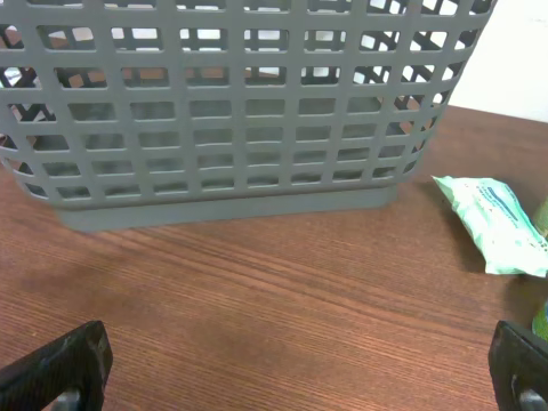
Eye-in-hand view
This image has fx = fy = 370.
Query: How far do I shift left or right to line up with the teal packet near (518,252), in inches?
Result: It's 6.9 in right.
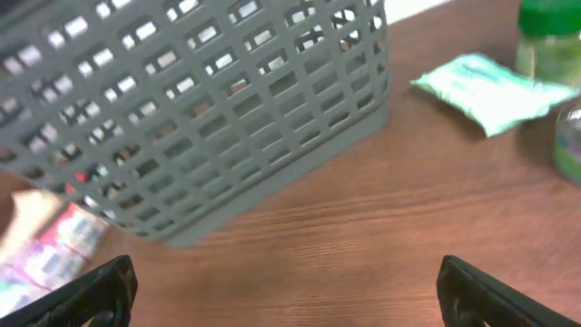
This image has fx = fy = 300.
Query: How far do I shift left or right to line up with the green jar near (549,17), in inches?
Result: It's 8.3 in right.
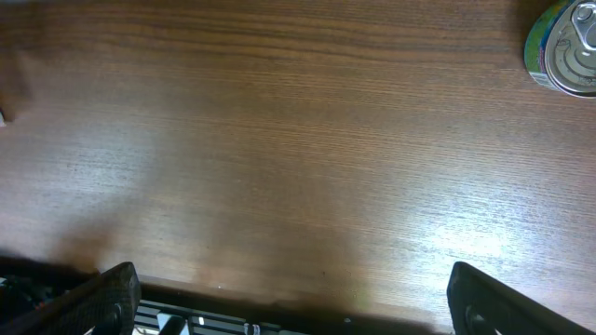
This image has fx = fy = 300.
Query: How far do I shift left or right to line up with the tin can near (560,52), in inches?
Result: It's 7.4 in right.
